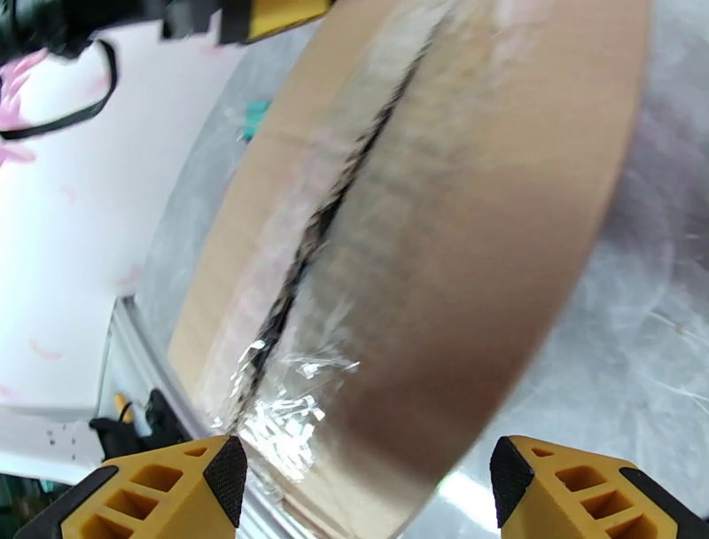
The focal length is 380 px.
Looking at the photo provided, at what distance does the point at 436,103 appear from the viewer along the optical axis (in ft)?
0.332

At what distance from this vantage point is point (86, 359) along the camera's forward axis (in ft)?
1.750

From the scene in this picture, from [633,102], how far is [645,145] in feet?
0.617

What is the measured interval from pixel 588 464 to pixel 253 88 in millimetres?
492

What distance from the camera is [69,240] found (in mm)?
431

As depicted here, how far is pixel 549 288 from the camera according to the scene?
0.080 metres

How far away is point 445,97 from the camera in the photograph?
0.328 feet

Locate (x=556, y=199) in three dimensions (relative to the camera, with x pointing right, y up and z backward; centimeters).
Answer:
(4.6, 1.7, -8.1)

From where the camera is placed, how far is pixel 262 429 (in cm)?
12.0

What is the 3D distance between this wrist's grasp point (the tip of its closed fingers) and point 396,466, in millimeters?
9

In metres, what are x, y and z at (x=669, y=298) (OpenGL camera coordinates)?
(0.200, -0.018, -0.180)

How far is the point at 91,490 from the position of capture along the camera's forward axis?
4.8 centimetres

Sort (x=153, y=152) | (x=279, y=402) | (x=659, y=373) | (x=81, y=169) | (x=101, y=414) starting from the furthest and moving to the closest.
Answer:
1. (x=101, y=414)
2. (x=153, y=152)
3. (x=81, y=169)
4. (x=659, y=373)
5. (x=279, y=402)

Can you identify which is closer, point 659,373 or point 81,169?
point 659,373

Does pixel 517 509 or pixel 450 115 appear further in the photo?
pixel 450 115

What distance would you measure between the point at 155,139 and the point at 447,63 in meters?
0.530

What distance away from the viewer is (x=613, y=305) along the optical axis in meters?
0.201

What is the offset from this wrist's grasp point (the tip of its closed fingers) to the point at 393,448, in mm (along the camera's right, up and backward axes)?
(6, 0, -5)

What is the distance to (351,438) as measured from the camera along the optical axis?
4.00 inches

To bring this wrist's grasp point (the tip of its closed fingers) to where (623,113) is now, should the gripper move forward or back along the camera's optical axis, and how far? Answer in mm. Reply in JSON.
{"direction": "back", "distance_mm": 18}

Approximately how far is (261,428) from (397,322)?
0.214ft

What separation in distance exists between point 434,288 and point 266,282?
0.060 m

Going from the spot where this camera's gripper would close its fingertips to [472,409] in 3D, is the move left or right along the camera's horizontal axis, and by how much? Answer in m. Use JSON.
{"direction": "right", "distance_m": 0.024}

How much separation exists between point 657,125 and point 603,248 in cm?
11.2

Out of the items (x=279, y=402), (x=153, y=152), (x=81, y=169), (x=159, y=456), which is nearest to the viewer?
(x=159, y=456)

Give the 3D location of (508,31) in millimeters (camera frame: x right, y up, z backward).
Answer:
(44, 74, -91)

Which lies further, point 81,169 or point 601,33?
point 81,169
